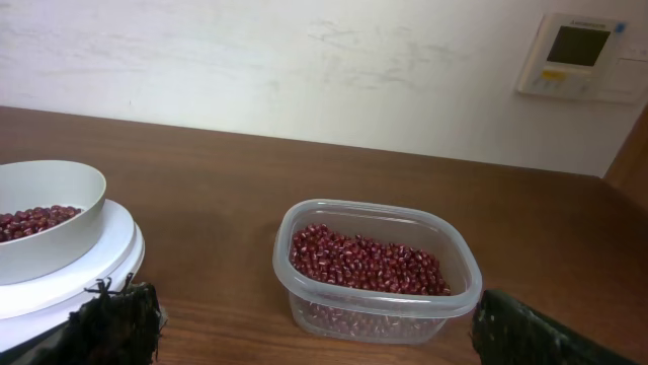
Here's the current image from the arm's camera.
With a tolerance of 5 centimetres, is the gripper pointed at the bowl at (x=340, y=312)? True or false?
false
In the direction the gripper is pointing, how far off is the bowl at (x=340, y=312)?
About 108 millimetres.
